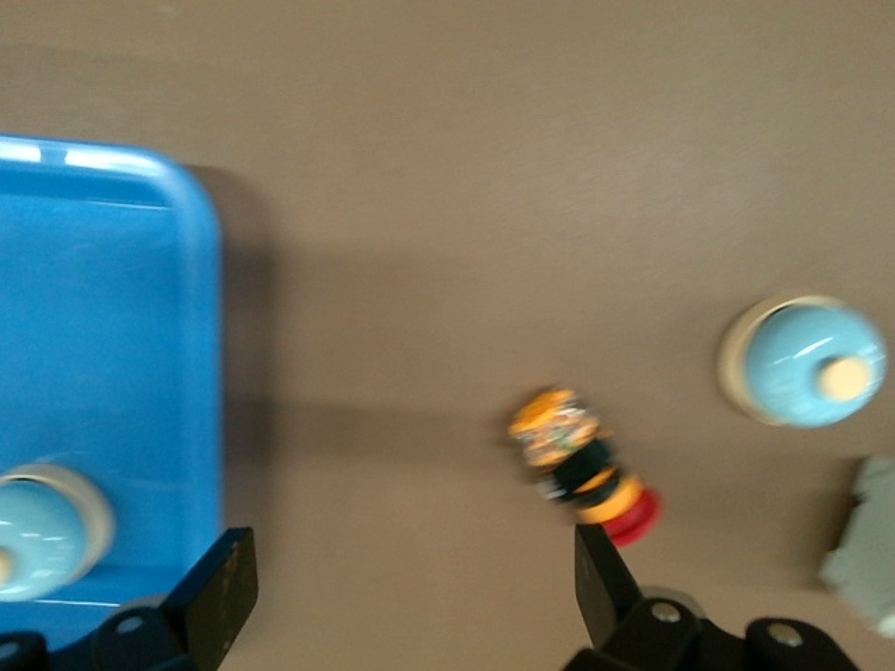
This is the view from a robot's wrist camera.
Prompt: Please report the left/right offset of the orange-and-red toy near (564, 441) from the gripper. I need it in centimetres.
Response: 6.4 to the right

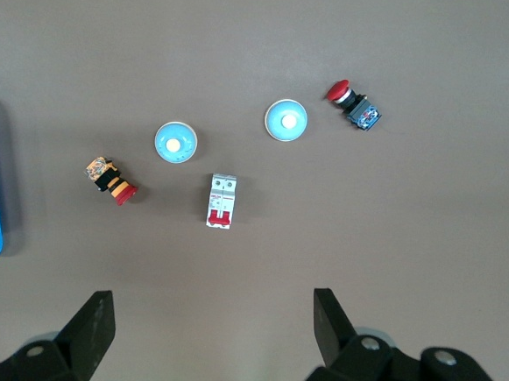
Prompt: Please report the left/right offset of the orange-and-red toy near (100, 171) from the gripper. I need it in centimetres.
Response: 18.9 to the left

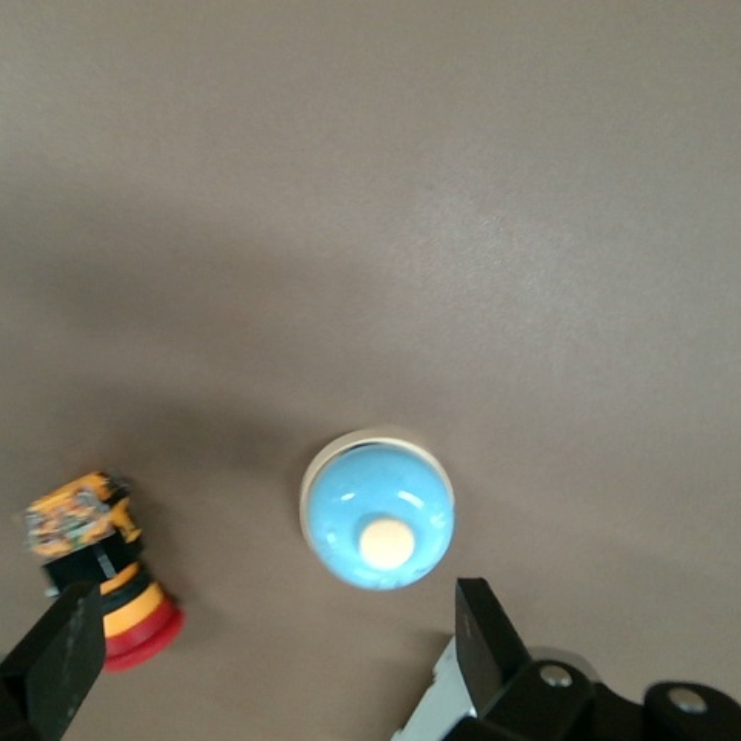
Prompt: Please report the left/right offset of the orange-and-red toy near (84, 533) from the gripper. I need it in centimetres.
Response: 8.1 to the left

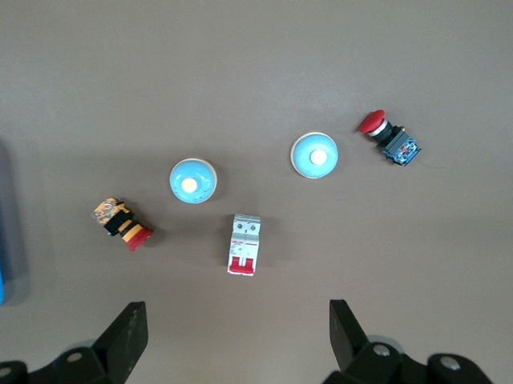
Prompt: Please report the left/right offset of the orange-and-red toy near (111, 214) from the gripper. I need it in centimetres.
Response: 18.7 to the left

